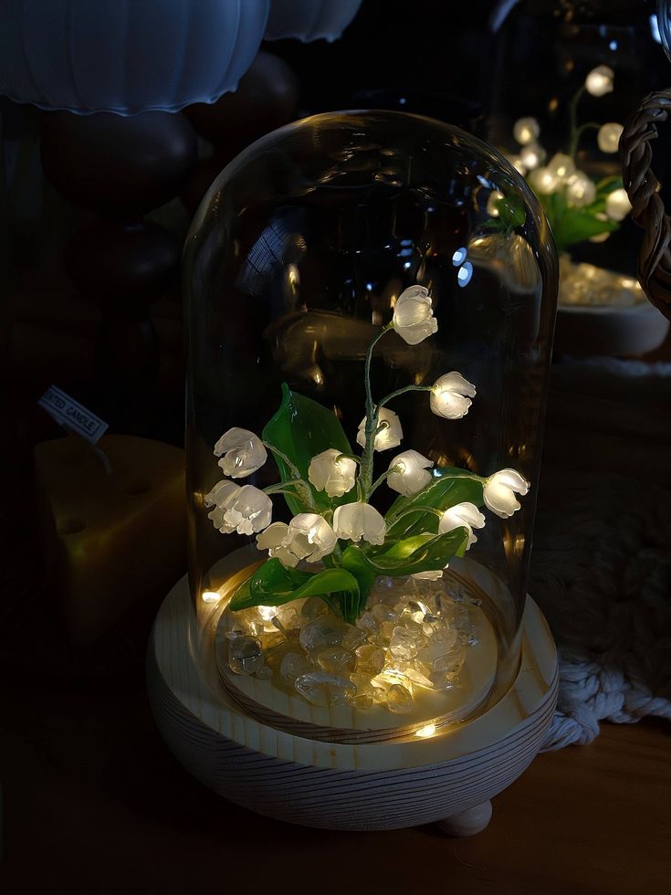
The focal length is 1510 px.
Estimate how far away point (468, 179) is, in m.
0.42
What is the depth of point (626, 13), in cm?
68.3
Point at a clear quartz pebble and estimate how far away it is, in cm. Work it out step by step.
Location: (324, 688)
Endpoints: (294, 685), (355, 692)
Apparent size = √((355 - 294)² + (692 - 685)²) = 61 px
True size ≈ 1.6 cm
Depth = focal length · true size / apparent size = 1510 · 1.6 / 61 = 39.6 cm
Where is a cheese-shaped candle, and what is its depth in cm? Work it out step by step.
Location: (111, 526)
Endpoints: (108, 628), (113, 435)
Apparent size = √((113 - 108)² + (628 - 435)²) = 193 px
True size ≈ 5.8 cm
Depth = focal length · true size / apparent size = 1510 · 5.8 / 193 = 45.4 cm
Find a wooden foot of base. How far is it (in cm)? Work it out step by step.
Location: (467, 821)
Endpoints: (442, 830), (490, 812)
Apparent size = √((490 - 442)² + (830 - 812)²) = 51 px
True size ≈ 1.4 cm
Depth = focal length · true size / apparent size = 1510 · 1.4 / 51 = 41.5 cm
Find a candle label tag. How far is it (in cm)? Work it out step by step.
Location: (72, 414)
Endpoints: (43, 394), (100, 435)
Apparent size = √((100 - 43)² + (435 - 394)²) = 70 px
True size ≈ 2.2 cm
Depth = focal length · true size / apparent size = 1510 · 2.2 / 70 = 47.5 cm
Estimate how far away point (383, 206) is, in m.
0.42
